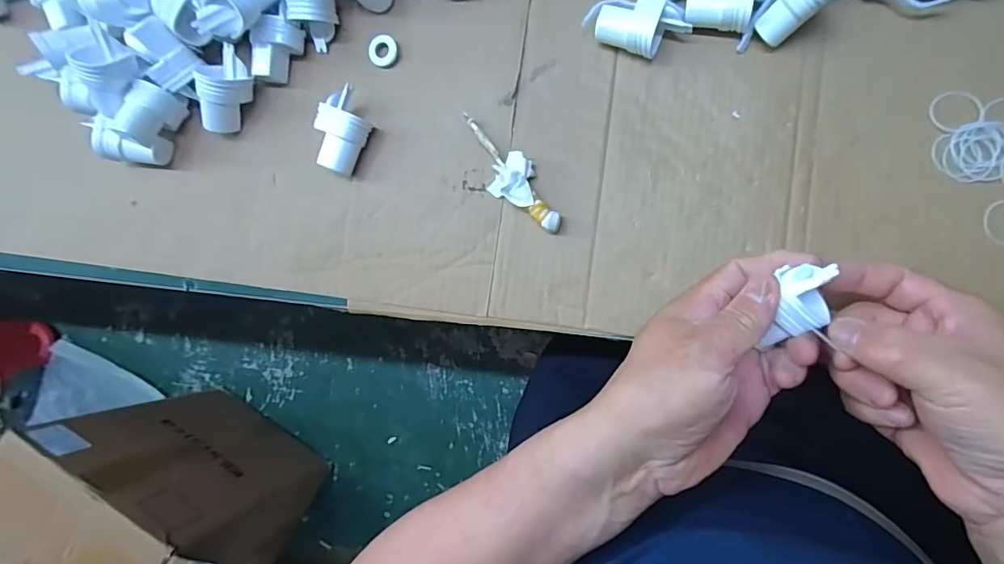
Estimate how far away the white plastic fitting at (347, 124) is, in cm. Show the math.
Edges: (348, 83), (348, 177)
Real span ≈ 7.0 cm
Span in the image = 177 - 83 = 94 px
Focal length ≈ 490 px
Depth = focal length * real span / span in the image = 490 * 7.0 / 94 = 36.5 cm
